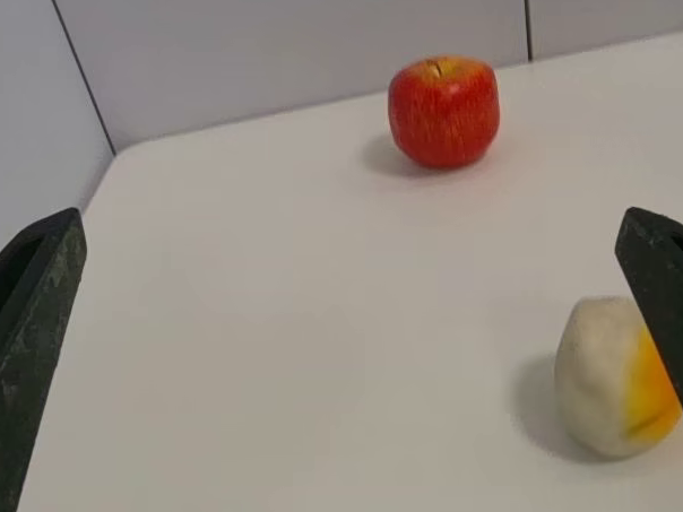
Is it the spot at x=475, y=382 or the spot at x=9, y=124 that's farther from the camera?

spot at x=9, y=124

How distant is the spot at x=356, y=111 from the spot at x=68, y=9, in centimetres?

27.3

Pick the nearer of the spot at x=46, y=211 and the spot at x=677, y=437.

spot at x=677, y=437

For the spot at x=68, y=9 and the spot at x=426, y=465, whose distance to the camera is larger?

spot at x=68, y=9

